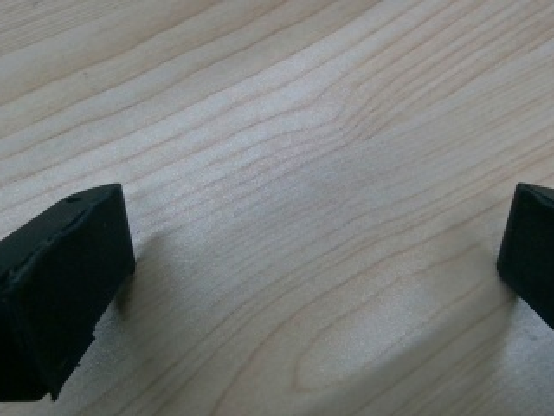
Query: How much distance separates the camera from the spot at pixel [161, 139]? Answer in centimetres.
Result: 11.2 cm
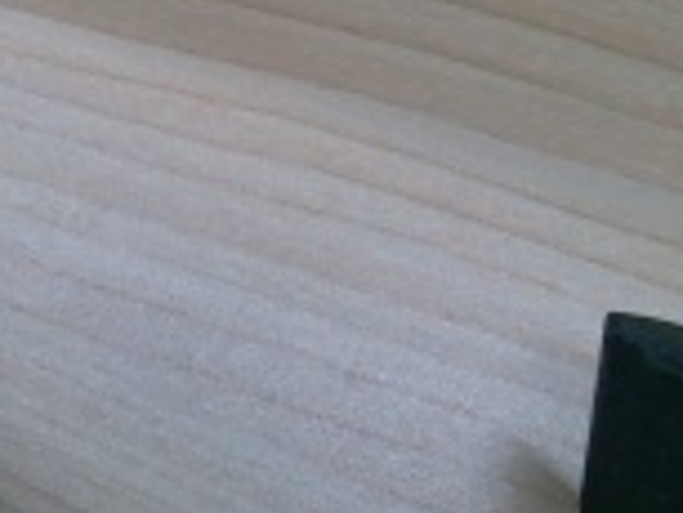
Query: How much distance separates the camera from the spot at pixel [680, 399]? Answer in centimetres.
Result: 8.1 cm
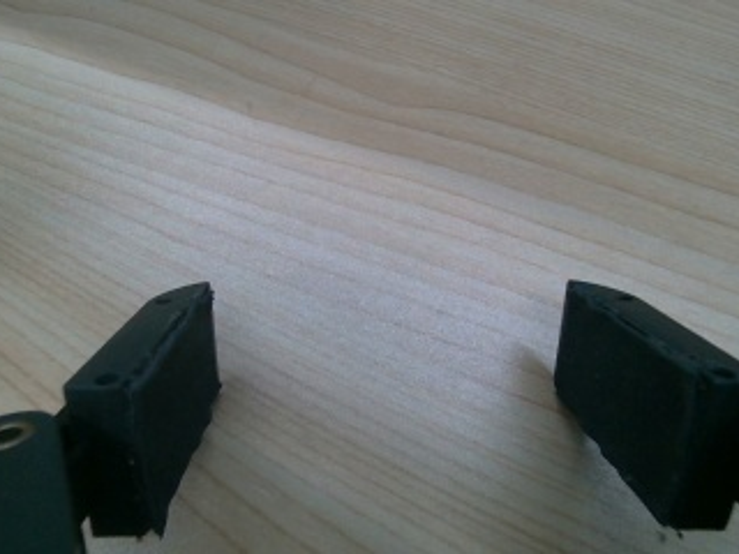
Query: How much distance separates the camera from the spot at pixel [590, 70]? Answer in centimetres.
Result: 16.3 cm
